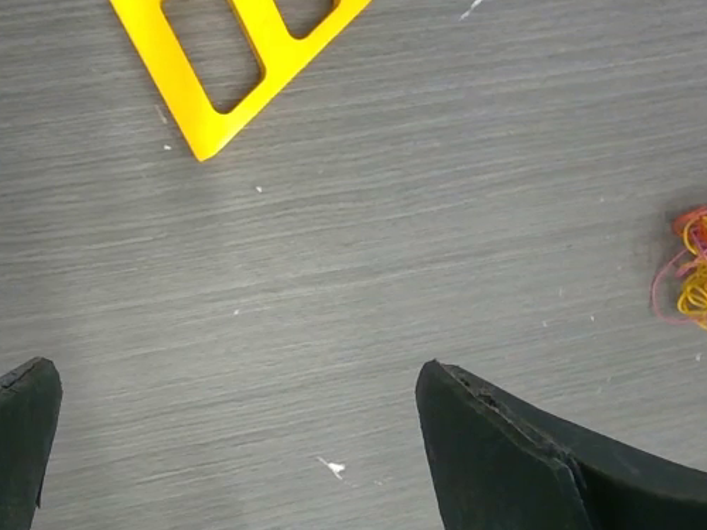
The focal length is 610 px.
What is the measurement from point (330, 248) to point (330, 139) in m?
0.063

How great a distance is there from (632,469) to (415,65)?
0.309 meters

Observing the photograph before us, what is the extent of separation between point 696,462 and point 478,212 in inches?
10.75

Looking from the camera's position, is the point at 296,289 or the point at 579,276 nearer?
the point at 296,289

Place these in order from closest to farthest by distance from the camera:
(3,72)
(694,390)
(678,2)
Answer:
(3,72) < (678,2) < (694,390)

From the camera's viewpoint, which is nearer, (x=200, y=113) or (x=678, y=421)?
(x=200, y=113)

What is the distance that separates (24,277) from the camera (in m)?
0.315

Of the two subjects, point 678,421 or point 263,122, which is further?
point 678,421

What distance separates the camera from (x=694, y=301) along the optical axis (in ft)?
1.464

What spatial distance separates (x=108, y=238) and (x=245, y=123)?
0.324 ft

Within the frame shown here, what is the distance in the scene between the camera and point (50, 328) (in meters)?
0.325

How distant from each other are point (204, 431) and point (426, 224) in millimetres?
187

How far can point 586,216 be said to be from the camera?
0.416 m

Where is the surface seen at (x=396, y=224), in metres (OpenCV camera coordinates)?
(0.024, -0.024, 0.377)

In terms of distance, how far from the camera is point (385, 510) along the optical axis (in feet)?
1.372

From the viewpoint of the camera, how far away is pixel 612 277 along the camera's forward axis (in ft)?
1.418

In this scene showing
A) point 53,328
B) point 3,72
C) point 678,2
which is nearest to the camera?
point 3,72

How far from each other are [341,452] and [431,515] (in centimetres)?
8.7

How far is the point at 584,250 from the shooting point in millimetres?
421

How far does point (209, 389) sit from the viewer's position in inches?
14.25

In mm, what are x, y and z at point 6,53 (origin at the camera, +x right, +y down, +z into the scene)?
(-176, -109, 292)

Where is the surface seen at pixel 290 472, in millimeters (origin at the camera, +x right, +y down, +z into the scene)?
(-41, 135, 391)

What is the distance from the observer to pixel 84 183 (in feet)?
1.036
